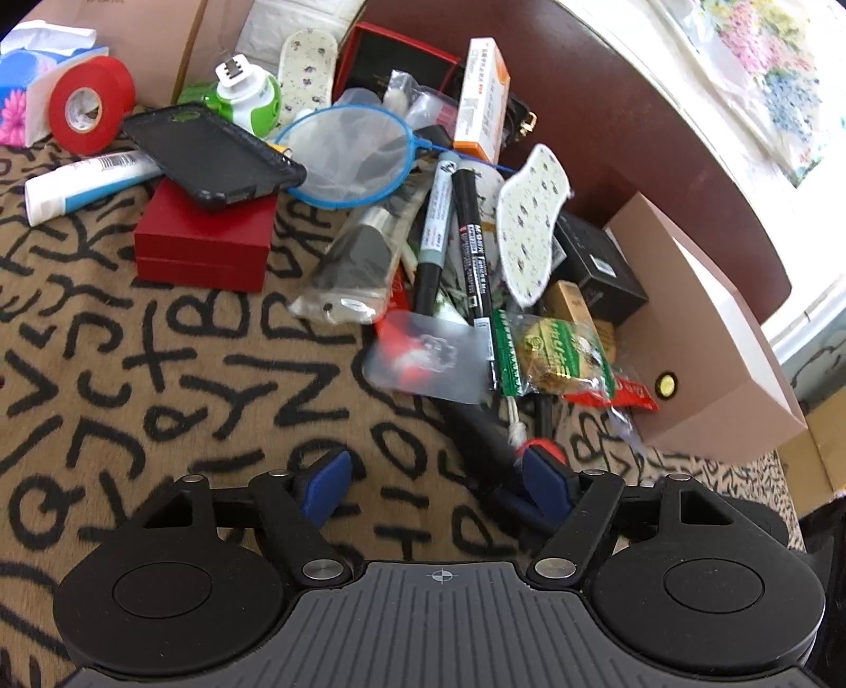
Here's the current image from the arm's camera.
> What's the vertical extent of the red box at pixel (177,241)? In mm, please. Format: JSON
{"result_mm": 37}
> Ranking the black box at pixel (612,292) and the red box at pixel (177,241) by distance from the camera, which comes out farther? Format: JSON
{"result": "black box"}
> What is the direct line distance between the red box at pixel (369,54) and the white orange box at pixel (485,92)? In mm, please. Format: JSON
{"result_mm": 123}
